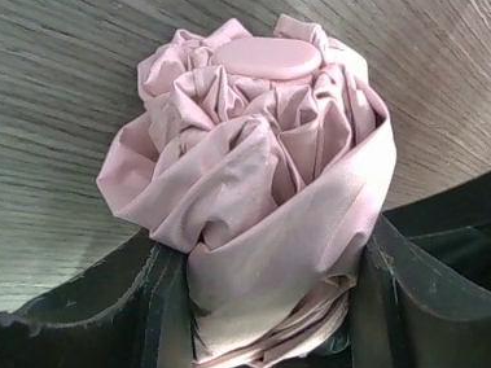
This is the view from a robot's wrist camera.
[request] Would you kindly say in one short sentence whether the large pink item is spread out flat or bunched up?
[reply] The large pink item is bunched up in folds.
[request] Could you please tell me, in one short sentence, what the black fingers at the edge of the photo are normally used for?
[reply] They are normally used for gripping and holding objects.
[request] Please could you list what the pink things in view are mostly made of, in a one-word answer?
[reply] Fabric
